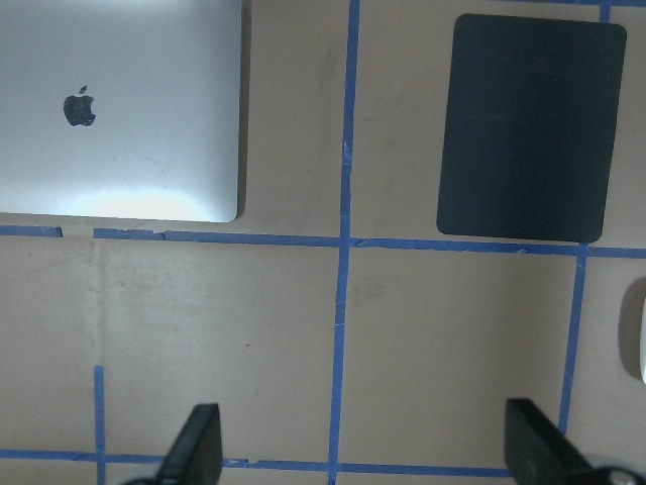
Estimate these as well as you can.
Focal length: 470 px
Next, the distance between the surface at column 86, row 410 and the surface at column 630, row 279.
Roughly 578 mm.

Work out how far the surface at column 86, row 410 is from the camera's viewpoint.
Roughly 487 mm.

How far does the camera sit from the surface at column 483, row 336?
Roughly 479 mm.

